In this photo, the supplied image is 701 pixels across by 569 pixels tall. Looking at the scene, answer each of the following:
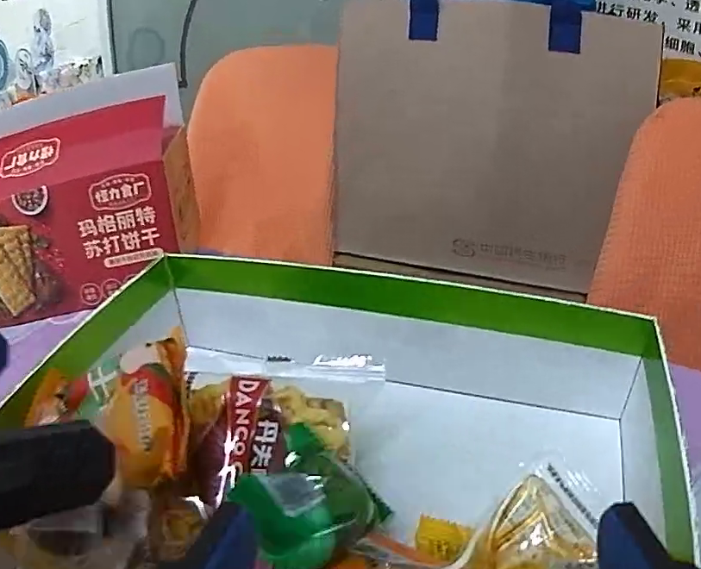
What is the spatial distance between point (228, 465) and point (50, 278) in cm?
27.6

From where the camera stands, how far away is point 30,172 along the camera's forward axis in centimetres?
34.8

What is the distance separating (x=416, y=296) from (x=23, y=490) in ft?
0.694

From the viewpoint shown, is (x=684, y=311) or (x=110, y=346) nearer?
(x=110, y=346)

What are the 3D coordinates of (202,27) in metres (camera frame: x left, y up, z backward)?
(0.370, 0.629, -1.145)

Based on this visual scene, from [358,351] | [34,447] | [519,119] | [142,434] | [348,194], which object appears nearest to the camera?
[34,447]

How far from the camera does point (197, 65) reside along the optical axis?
47.53 inches

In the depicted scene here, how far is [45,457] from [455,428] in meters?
0.214

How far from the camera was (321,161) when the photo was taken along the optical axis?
0.783m

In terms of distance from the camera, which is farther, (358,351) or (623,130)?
(623,130)

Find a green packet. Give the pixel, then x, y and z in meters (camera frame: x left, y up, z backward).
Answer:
[309, 503], at (0.014, -0.066, -0.151)

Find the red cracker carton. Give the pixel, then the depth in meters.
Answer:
(59, 234), 0.364 meters

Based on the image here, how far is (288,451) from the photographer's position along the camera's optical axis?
198 mm

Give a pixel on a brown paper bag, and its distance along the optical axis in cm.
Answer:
(491, 121), 63.4 cm

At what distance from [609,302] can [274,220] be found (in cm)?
53.0

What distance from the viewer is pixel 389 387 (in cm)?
29.2

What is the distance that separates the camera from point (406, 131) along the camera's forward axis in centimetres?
69.2

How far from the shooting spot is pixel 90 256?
1.238 ft

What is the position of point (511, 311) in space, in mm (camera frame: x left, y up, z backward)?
(-78, -12, -250)

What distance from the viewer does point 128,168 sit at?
1.164ft
